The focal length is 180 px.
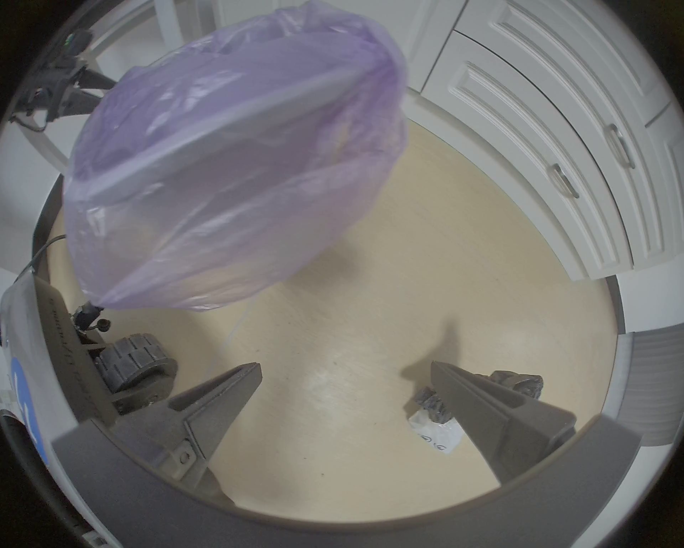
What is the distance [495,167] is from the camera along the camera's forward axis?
35.0 centimetres

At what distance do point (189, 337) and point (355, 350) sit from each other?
0.259m

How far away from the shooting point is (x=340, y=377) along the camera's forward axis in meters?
0.252

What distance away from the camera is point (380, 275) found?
0.294m

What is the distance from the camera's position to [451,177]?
1.201 feet

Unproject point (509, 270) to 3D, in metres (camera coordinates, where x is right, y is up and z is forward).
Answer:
(0.391, 0.009, 0.338)

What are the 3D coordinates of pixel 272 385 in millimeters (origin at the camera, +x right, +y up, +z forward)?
(-101, -162, 236)

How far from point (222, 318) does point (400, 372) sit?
28.8 centimetres

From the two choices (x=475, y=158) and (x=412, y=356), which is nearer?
(x=412, y=356)

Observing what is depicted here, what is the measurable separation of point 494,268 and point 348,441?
435 millimetres

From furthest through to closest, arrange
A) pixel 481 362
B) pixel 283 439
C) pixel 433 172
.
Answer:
pixel 433 172
pixel 481 362
pixel 283 439

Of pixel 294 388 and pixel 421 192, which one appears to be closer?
pixel 294 388

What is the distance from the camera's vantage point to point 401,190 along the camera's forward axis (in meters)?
0.334

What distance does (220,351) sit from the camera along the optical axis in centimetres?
23.4

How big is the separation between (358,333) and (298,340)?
0.298 ft

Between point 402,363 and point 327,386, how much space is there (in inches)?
4.81

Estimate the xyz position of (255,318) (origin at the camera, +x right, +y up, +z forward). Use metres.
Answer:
(-0.126, -0.065, 0.253)

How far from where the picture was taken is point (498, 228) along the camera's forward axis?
357 millimetres

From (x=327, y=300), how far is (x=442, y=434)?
26.1cm

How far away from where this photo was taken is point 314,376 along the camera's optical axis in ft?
0.812

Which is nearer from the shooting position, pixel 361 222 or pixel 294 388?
pixel 294 388

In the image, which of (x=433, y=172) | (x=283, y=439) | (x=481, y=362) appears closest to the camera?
(x=283, y=439)

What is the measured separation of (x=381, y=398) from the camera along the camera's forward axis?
252 millimetres
